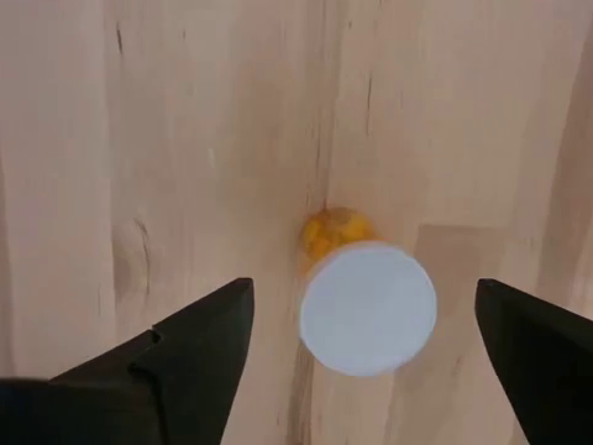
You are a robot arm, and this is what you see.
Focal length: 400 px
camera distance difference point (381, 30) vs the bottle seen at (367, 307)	4.0 cm
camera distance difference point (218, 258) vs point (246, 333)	8.8 cm
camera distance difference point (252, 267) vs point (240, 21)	2.8 cm
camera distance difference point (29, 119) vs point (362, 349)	3.9 cm
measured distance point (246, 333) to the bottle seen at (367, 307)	4.3 cm
